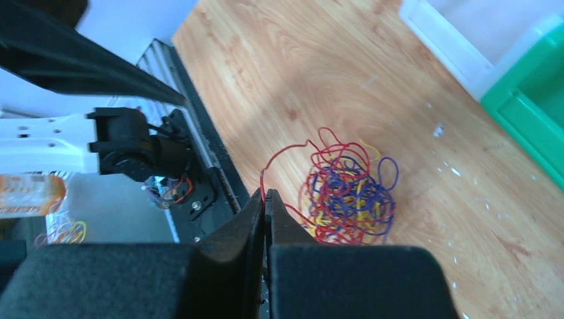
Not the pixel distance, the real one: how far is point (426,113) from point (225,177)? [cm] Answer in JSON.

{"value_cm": 28.6}

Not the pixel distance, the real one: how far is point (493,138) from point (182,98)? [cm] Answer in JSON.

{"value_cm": 26.1}

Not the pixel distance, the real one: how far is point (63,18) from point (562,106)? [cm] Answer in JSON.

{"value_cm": 35.5}

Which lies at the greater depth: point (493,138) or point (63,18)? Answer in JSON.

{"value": "point (493,138)"}

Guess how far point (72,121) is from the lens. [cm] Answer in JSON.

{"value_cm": 34.6}

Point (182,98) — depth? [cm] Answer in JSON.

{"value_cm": 16.2}

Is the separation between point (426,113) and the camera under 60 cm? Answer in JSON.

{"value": true}

